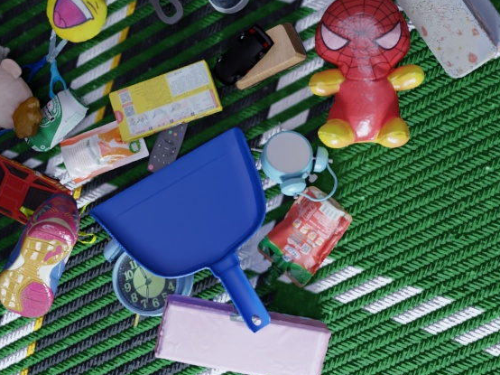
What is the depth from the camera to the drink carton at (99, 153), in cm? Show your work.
Edge pixels: (67, 174), (145, 141)
Physical size across the view ≈ 12.6 cm
Size in the image = √((145 - 67)² + (174 - 141)²) = 85 px
Focal length ≈ 830 px
Distance = focal length · physical size / size in the image = 830 · 12.6 / 85 = 123.0 cm
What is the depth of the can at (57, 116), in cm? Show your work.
Edge pixels: (77, 99), (31, 147)
Physical size across the view ≈ 10.0 cm
Size in the image = √((77 - 31)² + (147 - 99)²) = 66 px
Distance = focal length · physical size / size in the image = 830 · 10.0 / 66 = 125.8 cm
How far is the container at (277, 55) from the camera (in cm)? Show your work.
Edge pixels: (235, 84), (305, 50)
Physical size across the view ≈ 11.0 cm
Size in the image = √((305 - 235)² + (84 - 50)²) = 78 px
Distance = focal length · physical size / size in the image = 830 · 11.0 / 78 = 117.1 cm
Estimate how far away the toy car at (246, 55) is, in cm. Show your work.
Edge pixels: (216, 78), (264, 30)
Physical size across the view ≈ 9.3 cm
Size in the image = √((264 - 216)² + (78 - 30)²) = 68 px
Distance = focal length · physical size / size in the image = 830 · 9.3 / 68 = 113.5 cm
